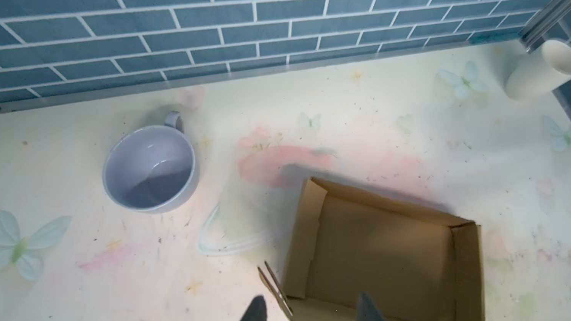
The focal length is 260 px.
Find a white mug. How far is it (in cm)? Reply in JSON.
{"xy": [542, 69], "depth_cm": 51.1}
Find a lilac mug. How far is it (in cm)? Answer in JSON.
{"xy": [149, 169], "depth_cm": 42.8}
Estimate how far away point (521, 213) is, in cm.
48.9
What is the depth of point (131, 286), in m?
0.37
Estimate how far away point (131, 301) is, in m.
0.37
